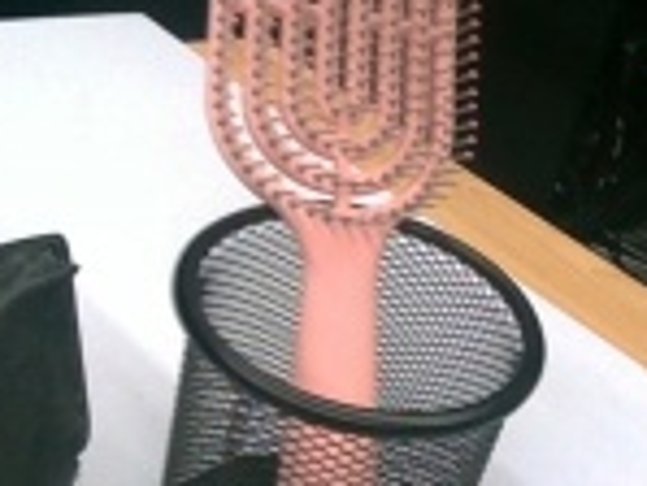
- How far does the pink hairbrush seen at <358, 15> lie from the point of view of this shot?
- 26.3cm.
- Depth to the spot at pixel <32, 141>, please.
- 46.2cm.
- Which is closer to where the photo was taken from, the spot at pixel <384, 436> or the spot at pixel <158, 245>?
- The spot at pixel <384, 436>.
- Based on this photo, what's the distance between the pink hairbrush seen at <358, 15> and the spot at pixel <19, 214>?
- 20.3cm.
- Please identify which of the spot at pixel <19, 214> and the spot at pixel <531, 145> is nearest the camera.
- The spot at pixel <19, 214>.
